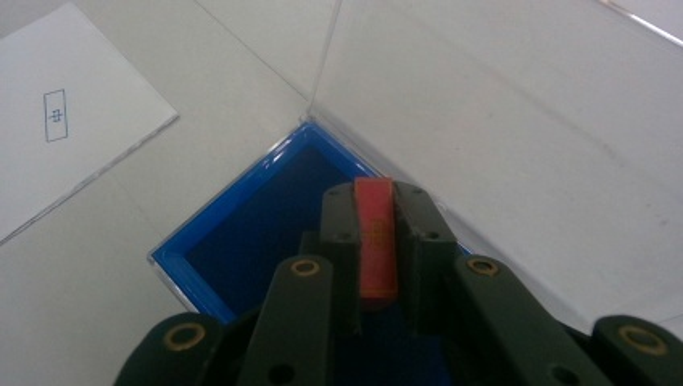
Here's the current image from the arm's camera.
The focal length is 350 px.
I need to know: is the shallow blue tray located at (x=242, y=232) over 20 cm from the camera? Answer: nope
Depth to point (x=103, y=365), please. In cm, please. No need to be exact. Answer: about 13 cm
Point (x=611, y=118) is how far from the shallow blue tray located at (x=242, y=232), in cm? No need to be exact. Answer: about 18 cm
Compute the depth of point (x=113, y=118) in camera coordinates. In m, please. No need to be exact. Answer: about 0.17 m
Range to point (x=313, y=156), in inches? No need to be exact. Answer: about 6 in
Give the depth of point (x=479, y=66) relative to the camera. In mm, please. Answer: about 183 mm
